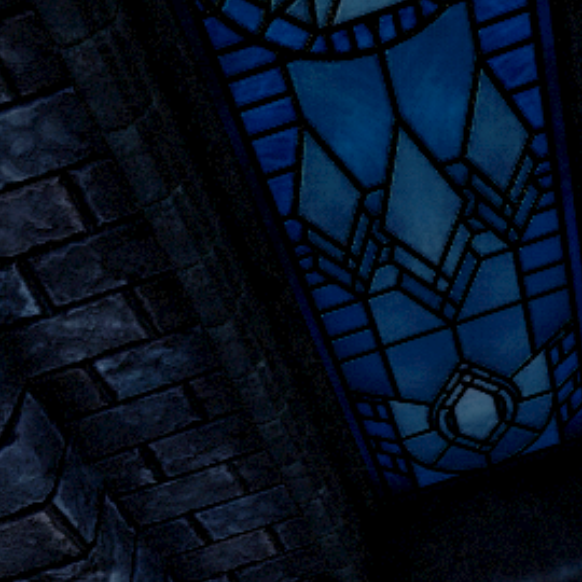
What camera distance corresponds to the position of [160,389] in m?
2.15

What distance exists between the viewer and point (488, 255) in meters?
2.28

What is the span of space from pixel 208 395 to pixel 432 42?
1246mm

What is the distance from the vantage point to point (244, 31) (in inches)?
70.7

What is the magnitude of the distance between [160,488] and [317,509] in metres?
0.54

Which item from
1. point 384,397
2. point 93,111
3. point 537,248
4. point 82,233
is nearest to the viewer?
point 93,111

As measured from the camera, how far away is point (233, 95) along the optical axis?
6.21ft

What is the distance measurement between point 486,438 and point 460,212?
1.07 m

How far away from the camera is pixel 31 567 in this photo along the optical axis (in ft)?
7.01

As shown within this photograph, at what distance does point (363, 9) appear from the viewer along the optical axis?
1789mm

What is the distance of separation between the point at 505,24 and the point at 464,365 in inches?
48.5

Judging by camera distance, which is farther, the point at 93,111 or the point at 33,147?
the point at 33,147

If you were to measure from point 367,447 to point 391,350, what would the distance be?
19.2 inches

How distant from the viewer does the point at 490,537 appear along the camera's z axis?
282 cm

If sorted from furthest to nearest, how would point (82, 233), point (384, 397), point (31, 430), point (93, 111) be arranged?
1. point (384, 397)
2. point (31, 430)
3. point (82, 233)
4. point (93, 111)

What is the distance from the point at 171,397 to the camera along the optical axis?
2.18 meters

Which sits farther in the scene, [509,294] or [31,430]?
[509,294]

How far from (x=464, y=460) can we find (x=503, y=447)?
0.17 meters

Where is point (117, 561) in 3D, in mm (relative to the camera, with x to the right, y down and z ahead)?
(-539, 841, 2254)

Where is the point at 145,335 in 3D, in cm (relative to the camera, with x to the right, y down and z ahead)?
(-42, 12, 203)

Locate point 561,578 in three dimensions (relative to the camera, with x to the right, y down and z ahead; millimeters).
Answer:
(1040, 1092, 2662)

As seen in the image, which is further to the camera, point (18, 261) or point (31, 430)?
point (31, 430)

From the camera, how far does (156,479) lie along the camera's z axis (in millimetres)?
2376
